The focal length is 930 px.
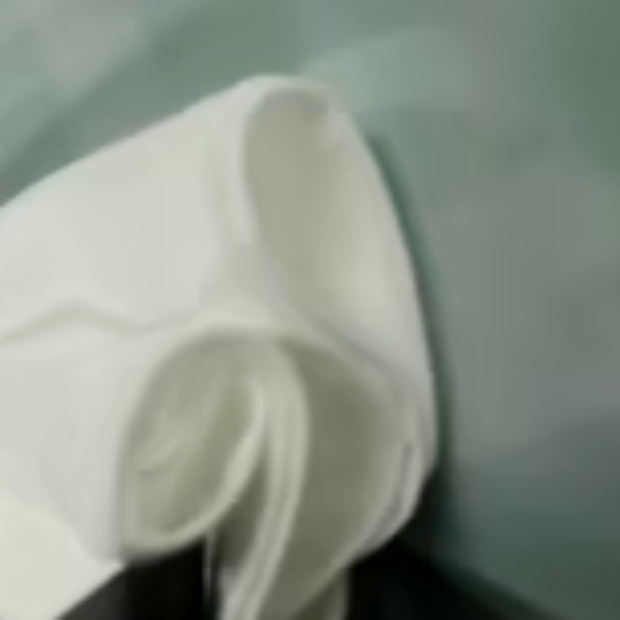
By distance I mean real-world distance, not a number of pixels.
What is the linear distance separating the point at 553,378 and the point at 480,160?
0.03 metres

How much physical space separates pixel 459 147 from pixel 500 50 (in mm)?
15

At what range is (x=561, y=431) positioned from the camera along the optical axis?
0.440ft

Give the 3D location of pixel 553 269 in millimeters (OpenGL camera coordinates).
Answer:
(32, 5, -124)

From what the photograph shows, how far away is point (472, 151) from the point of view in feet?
0.41

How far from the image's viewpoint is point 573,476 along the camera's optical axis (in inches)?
5.35

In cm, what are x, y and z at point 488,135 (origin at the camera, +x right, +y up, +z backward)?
(2.3, 2.2, -12.2)

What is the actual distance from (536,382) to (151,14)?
0.09 m

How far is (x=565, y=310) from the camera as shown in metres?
0.12

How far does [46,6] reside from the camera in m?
0.19

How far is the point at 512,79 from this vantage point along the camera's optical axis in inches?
4.56

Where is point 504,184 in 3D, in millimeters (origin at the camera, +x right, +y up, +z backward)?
(25, 16, -124)

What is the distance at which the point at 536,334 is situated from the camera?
0.13 m

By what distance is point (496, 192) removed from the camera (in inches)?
4.92

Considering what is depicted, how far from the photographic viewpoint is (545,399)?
5.27 inches
